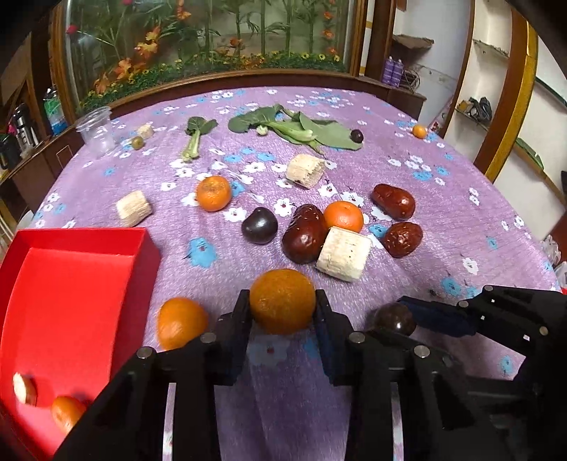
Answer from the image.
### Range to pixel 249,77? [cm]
94.8 cm

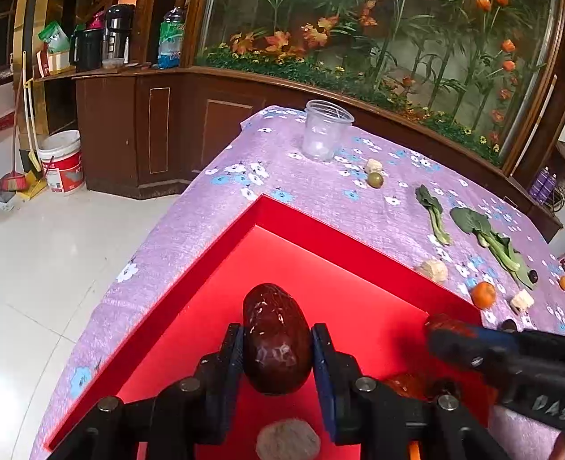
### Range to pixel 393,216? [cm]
35.6 cm

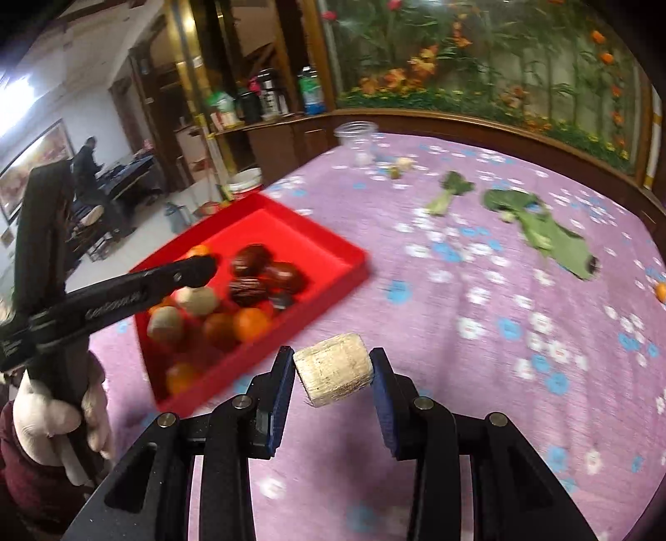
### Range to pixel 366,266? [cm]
24.4 cm

